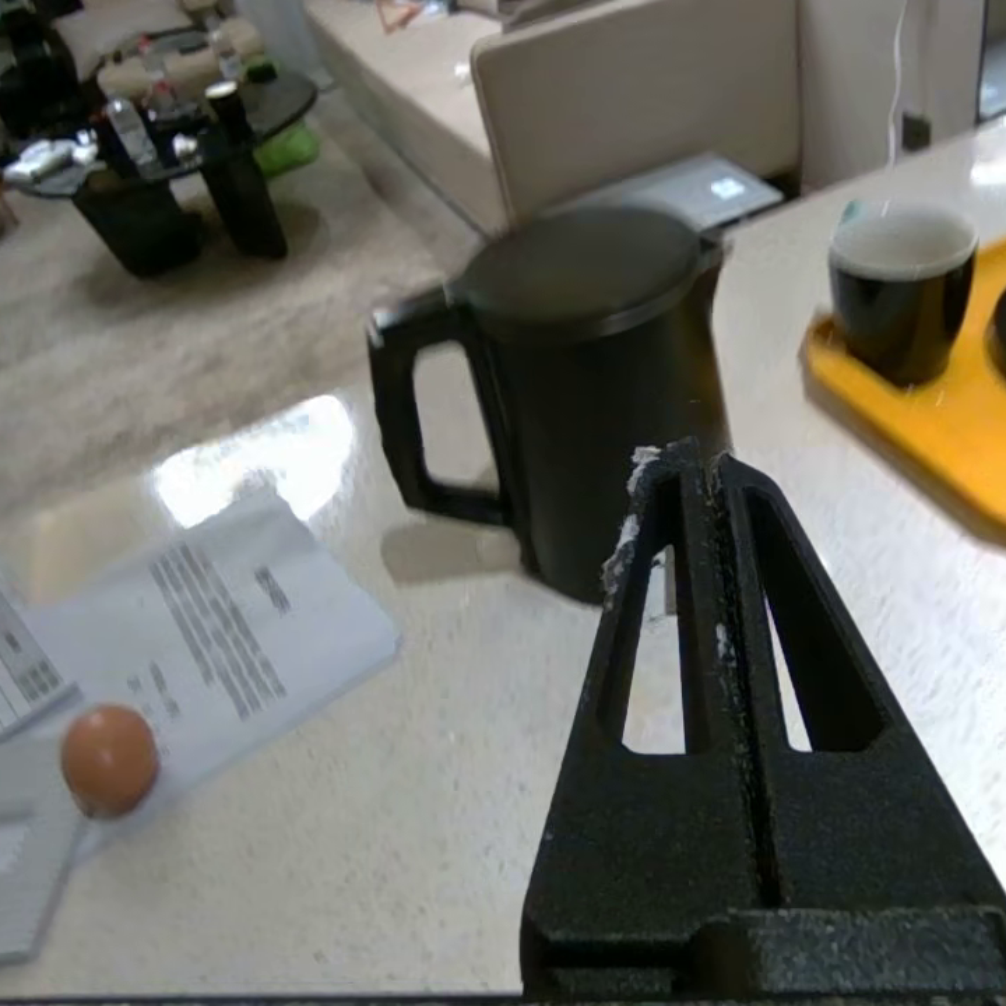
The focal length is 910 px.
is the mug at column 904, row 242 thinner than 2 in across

No

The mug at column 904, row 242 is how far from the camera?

It's about 60.7 cm away.

